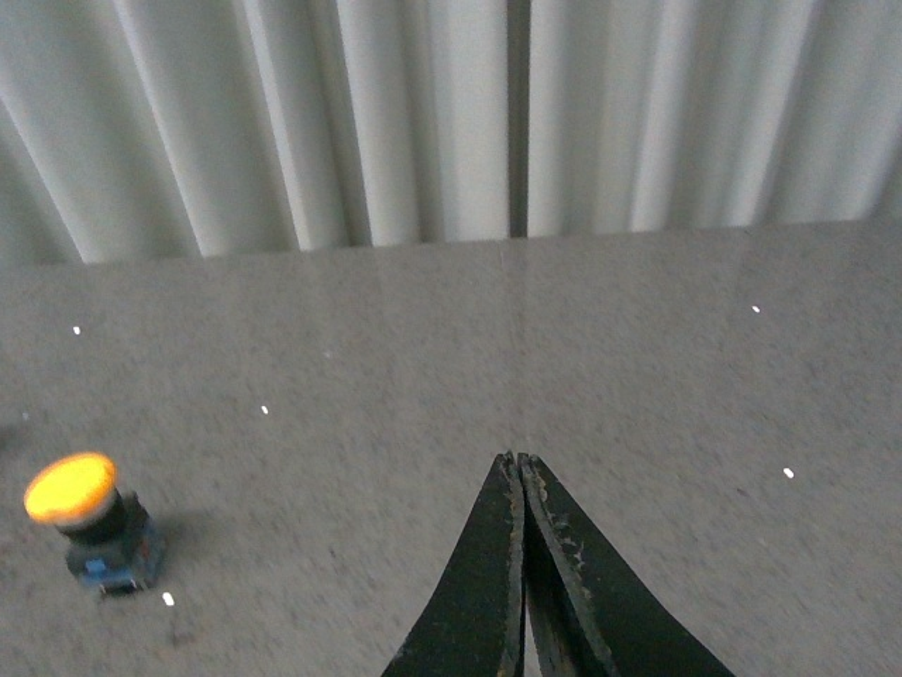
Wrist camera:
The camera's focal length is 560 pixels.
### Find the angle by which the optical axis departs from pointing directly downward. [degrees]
54°

